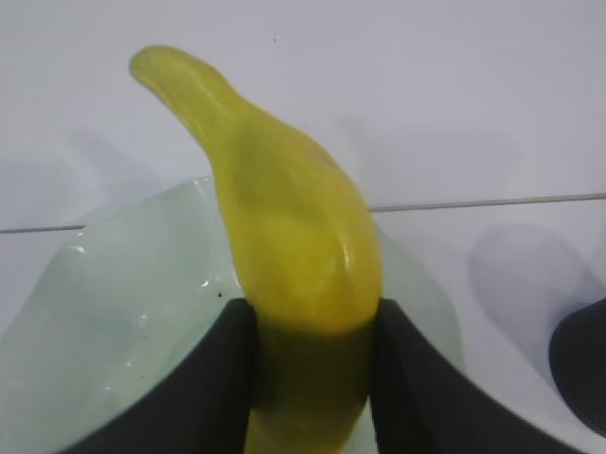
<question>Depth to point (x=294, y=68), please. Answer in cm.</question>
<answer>37.6 centimeters</answer>
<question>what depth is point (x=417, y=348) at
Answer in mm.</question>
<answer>92 millimeters</answer>
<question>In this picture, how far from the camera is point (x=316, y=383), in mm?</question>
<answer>101 millimeters</answer>
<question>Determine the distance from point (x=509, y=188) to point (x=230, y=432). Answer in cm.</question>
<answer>31.6 centimeters</answer>
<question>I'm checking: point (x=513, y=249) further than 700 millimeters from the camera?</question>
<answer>No</answer>
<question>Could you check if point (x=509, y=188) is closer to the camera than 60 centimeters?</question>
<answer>Yes</answer>
